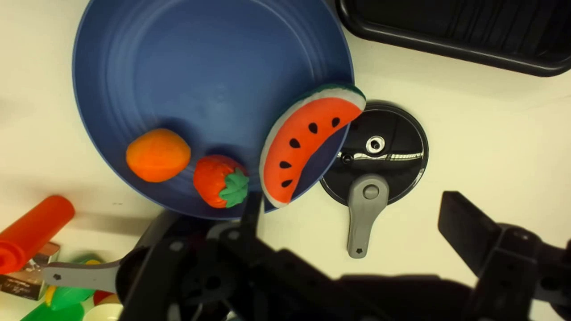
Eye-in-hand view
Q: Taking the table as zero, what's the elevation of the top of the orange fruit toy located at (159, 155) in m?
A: 0.049 m.
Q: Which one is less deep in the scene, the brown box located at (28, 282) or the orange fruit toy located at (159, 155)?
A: The orange fruit toy.
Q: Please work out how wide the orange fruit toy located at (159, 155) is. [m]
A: 0.054 m.
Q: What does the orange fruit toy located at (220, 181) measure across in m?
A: 0.054 m.
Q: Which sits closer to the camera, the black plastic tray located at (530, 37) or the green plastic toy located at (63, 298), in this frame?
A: The black plastic tray.
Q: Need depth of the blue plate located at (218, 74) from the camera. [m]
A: 0.324 m.
